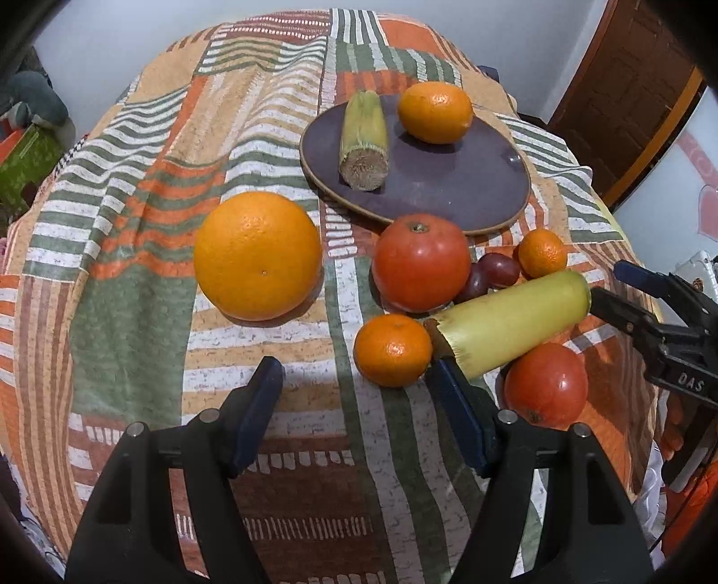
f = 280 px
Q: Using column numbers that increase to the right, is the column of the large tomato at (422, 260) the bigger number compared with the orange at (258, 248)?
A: Yes
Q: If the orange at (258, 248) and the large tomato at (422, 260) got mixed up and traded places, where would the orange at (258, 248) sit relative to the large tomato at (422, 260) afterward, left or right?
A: Right
